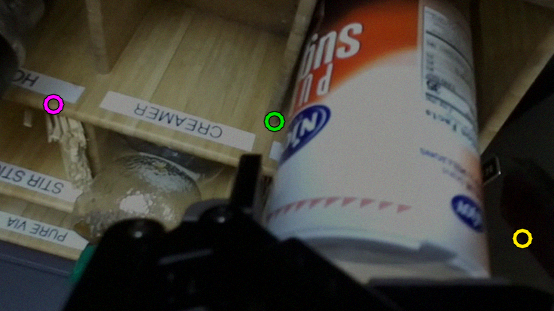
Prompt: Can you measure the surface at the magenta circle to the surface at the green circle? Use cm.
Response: approx. 11.6 cm

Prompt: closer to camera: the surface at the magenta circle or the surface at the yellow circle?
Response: the surface at the yellow circle

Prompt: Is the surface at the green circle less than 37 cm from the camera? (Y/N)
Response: Y

